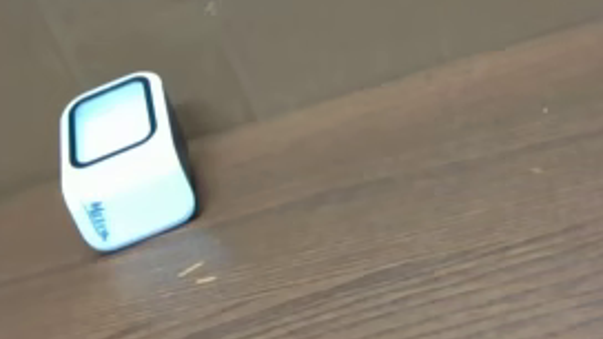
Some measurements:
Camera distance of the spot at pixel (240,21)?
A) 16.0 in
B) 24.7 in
B)
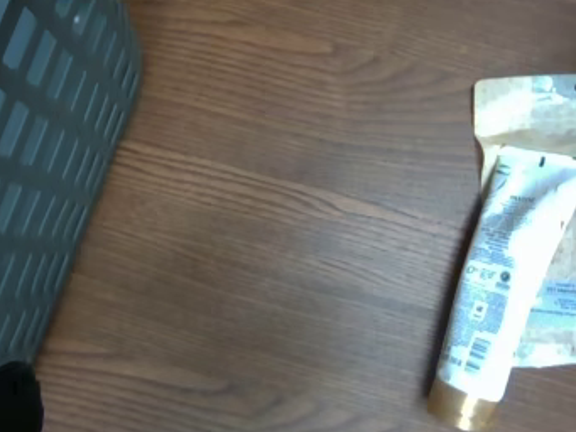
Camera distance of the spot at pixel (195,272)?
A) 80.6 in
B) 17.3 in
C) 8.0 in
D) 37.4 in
B)
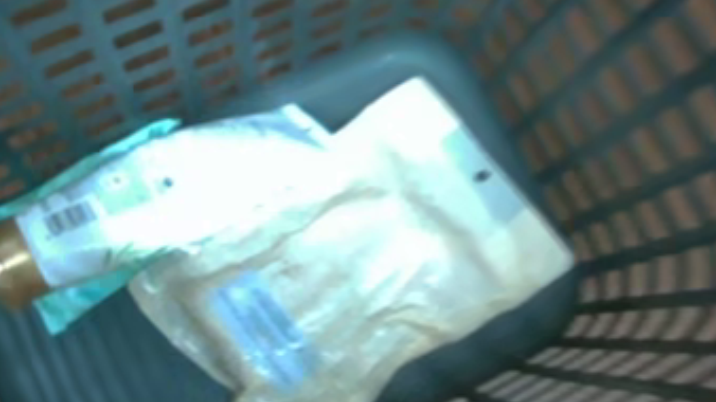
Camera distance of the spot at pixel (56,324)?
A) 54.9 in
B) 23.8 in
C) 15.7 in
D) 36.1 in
C)
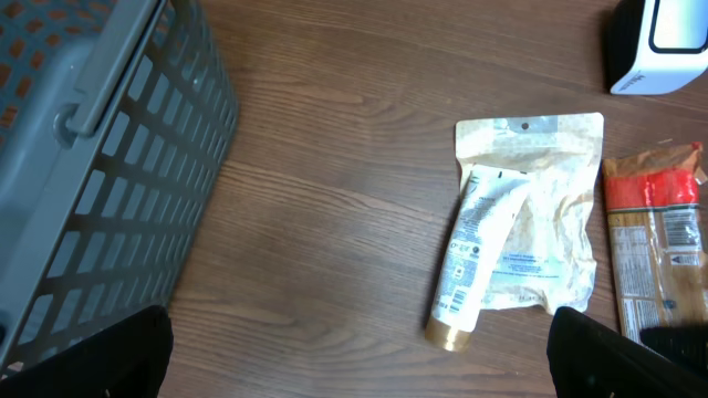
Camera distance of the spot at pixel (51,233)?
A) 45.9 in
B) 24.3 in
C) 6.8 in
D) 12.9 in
C)
